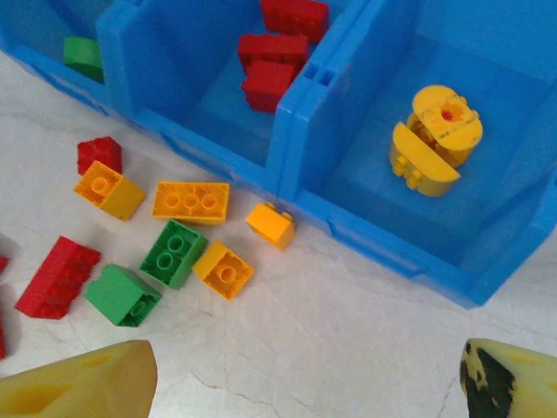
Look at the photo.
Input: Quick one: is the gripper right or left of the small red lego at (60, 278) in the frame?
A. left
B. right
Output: B
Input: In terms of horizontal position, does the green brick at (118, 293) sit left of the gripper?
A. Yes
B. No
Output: A
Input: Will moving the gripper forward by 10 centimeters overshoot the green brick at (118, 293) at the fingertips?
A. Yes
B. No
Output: B
